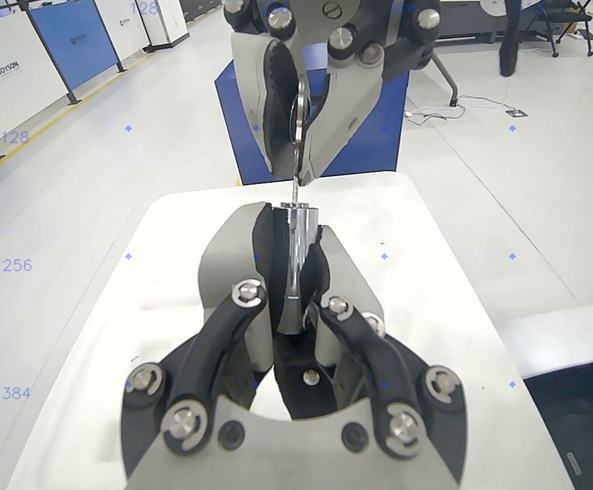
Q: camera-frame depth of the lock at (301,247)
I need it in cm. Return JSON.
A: {"result_cm": 11.1}
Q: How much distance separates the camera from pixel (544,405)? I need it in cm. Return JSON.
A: {"result_cm": 57.7}
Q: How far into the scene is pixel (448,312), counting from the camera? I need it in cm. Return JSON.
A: {"result_cm": 40.2}
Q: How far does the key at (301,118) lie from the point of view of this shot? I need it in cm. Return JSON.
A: {"result_cm": 10.1}
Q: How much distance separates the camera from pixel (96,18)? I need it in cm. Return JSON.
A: {"result_cm": 377.2}
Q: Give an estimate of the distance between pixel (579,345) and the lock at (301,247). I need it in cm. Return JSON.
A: {"result_cm": 77.9}
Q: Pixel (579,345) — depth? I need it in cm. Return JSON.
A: {"result_cm": 57.7}
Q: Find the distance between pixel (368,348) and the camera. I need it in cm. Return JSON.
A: {"result_cm": 7.6}
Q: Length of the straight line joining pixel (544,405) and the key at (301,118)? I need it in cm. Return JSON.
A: {"result_cm": 79.3}
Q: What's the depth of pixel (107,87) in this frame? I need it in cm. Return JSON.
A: {"result_cm": 376.5}
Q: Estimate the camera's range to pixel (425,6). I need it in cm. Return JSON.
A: {"result_cm": 9.8}
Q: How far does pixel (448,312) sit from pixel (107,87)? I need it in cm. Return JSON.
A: {"result_cm": 493.4}
